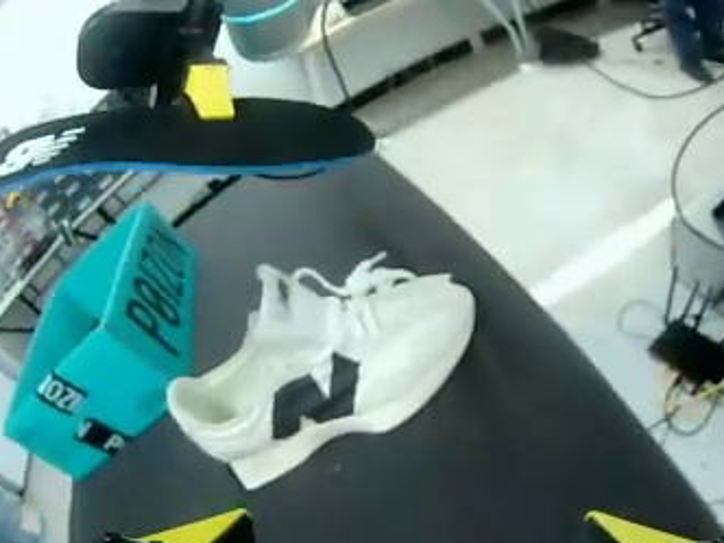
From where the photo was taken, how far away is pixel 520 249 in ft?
5.106

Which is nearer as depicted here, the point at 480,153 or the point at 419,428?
the point at 419,428

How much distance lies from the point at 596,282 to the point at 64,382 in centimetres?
135.7

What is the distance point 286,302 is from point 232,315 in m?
0.339

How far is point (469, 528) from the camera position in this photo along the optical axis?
287 mm

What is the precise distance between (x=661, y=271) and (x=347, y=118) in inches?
49.82

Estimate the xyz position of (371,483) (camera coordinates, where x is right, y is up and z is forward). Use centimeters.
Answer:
(0.5, -17.5, 35.4)

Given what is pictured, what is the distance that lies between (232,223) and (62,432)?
0.510 meters

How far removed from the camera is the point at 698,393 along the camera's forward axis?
2.610 feet

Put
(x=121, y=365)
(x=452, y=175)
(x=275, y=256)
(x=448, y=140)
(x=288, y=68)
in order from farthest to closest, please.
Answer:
(x=288, y=68), (x=448, y=140), (x=452, y=175), (x=275, y=256), (x=121, y=365)

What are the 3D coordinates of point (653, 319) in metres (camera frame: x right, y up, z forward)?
(0.756, -0.104, 1.028)

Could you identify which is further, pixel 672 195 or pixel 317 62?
pixel 317 62

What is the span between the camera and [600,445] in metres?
0.281

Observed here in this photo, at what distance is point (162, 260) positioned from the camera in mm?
722

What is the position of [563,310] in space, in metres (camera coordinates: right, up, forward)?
(0.594, -0.105, 1.267)

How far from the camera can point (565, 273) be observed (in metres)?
1.367

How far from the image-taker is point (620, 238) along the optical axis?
1361 millimetres

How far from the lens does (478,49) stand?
3.320 m

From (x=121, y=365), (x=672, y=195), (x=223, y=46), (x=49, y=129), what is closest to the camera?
(x=49, y=129)

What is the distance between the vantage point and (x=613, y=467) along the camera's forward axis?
26.5 centimetres

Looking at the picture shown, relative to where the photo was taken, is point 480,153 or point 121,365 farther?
point 480,153

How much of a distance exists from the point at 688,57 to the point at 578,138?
934 millimetres

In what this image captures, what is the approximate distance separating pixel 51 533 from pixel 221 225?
222.0cm
